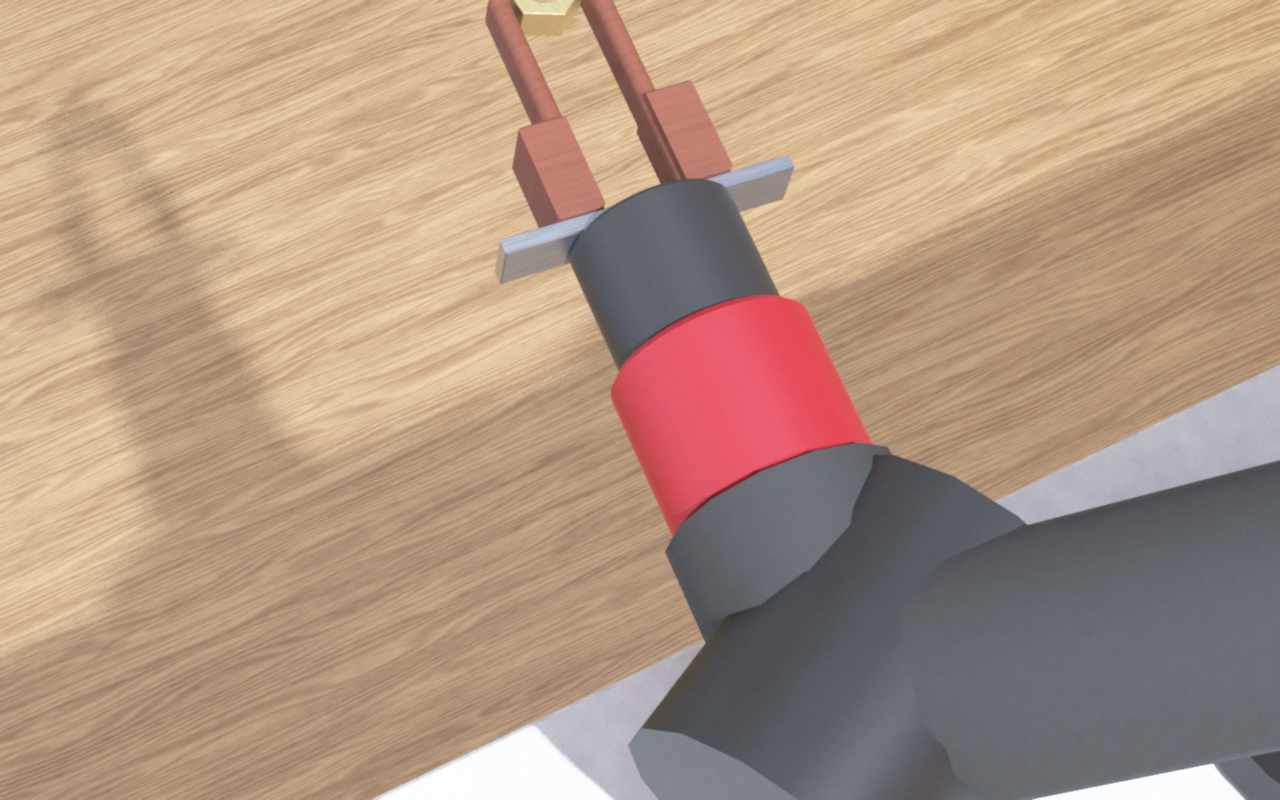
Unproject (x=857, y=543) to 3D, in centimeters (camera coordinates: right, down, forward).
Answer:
(6.6, 4.4, 79.0)

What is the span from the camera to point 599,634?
1889mm

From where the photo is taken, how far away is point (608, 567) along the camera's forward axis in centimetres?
191.4

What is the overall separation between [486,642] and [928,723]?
114.5 cm

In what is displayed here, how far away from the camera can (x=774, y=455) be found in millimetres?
809

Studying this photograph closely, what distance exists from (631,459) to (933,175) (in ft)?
1.15

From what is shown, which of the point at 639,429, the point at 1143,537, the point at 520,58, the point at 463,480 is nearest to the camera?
the point at 1143,537

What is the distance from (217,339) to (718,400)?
124.1 centimetres

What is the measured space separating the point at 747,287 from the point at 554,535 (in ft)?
3.60

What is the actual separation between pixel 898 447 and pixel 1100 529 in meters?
1.21

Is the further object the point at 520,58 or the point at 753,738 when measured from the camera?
the point at 520,58

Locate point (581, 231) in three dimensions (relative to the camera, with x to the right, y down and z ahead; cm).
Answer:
(-2.0, -5.6, 86.4)

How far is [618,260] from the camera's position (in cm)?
85.0

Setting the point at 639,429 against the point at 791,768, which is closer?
the point at 791,768

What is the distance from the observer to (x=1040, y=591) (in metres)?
0.75

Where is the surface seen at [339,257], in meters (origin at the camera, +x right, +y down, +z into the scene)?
(-0.237, -0.112, 2.041)

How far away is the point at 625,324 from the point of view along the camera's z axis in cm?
84.7

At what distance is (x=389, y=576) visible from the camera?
1912 millimetres

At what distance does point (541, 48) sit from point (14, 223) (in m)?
0.45

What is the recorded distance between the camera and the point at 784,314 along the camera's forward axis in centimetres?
83.7

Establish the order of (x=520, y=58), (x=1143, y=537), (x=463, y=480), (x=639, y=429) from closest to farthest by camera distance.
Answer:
(x=1143, y=537)
(x=639, y=429)
(x=520, y=58)
(x=463, y=480)

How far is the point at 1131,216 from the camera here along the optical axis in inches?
80.89

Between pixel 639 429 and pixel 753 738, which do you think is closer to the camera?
pixel 753 738
